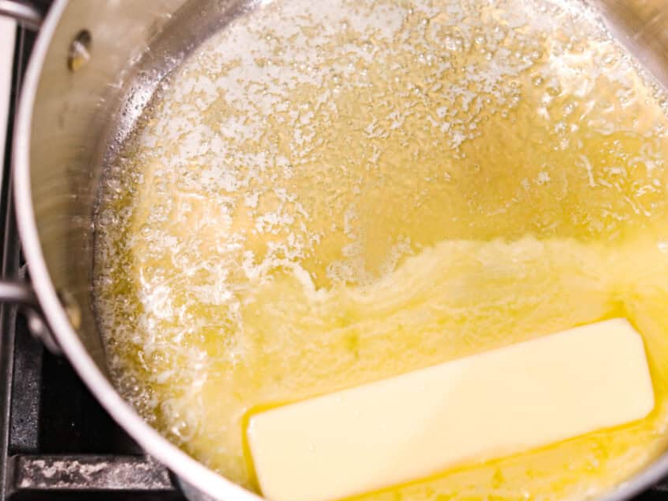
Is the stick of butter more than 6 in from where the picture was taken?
yes
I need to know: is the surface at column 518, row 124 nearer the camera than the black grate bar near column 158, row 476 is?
no
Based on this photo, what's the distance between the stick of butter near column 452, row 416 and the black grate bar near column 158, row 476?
That's roughly 3.5 in.
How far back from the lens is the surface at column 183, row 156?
Around 16.4 in.
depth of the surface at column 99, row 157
Around 16.5 in.
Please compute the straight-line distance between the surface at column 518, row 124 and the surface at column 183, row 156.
Around 4.5 in.
